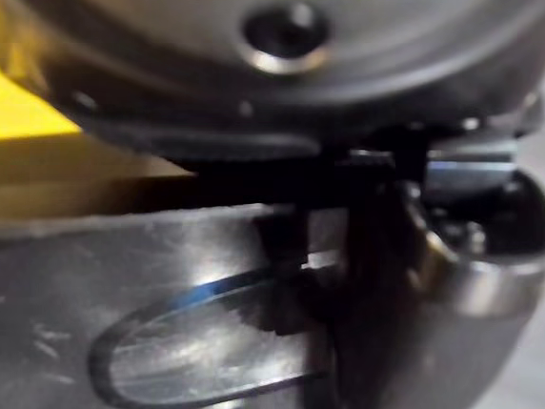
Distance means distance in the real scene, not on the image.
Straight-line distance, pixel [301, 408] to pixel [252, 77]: 10 cm.
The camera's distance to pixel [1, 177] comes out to 9 cm.
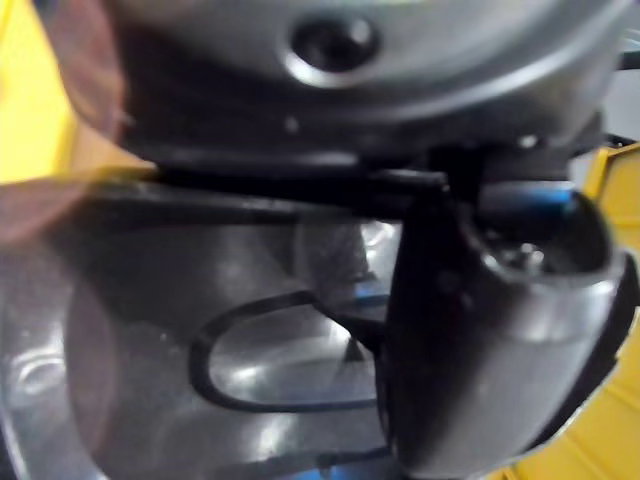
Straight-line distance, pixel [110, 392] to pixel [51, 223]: 6 cm.
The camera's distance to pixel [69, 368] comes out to 9 cm.
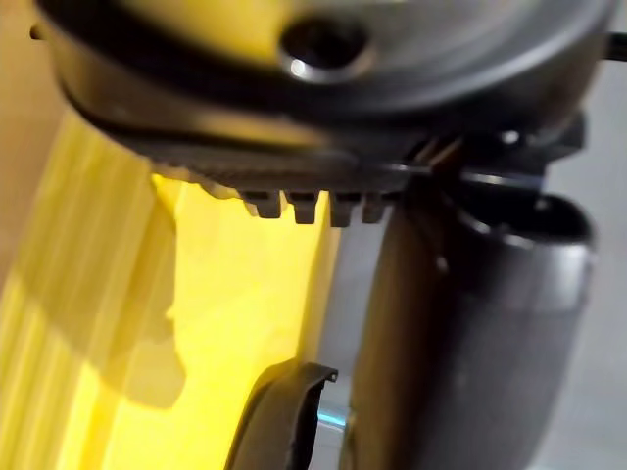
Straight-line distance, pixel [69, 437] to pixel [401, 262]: 12 cm.
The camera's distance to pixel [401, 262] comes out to 6 cm.
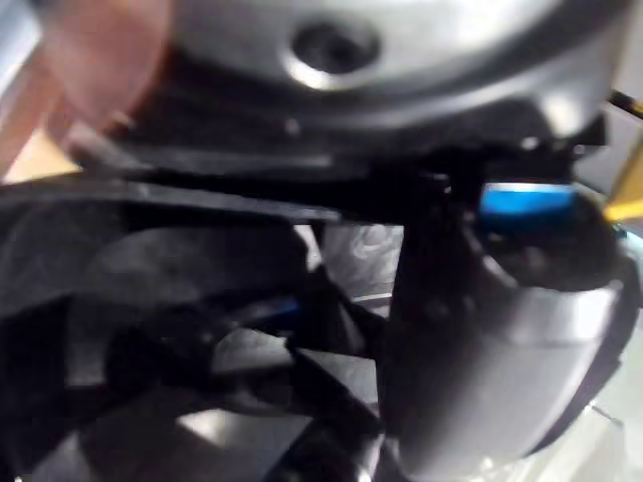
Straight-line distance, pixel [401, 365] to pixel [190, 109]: 6 cm.
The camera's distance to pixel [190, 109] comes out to 4 cm.
